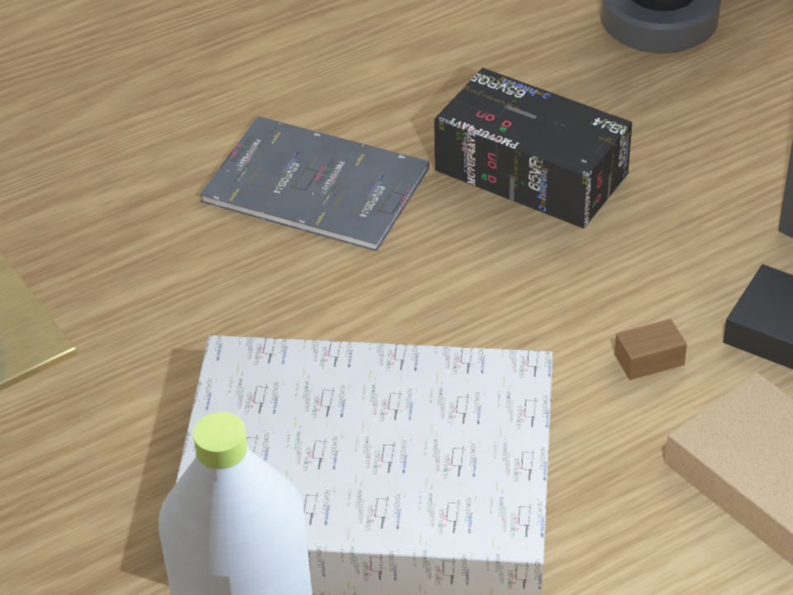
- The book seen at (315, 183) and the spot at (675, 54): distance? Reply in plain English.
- Close to 0.39 m.
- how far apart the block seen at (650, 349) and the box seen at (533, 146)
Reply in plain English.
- Straight line: 0.23 m.
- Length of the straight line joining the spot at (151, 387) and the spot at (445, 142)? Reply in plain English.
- Best guess: 0.35 m.
